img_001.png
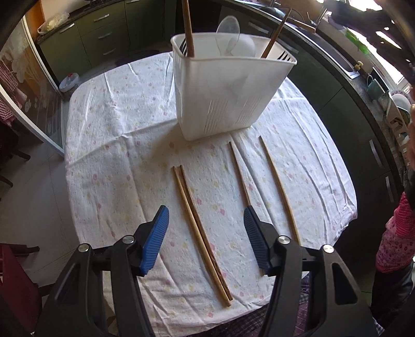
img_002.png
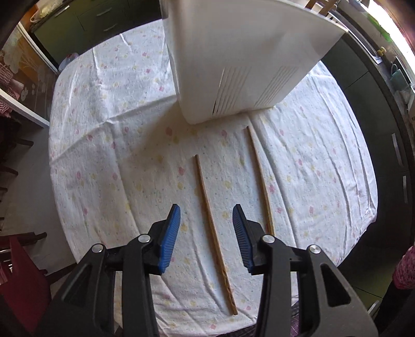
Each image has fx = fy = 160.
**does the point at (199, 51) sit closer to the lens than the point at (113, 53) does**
yes

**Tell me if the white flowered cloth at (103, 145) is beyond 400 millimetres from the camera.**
no

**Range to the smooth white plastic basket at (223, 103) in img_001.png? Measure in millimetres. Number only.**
188

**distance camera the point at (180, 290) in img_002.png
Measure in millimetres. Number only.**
159

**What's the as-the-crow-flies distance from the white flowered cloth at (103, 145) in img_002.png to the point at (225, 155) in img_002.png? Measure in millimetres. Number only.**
159

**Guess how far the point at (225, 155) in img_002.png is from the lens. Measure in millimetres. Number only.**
189

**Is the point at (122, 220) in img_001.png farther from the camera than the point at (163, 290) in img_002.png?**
yes

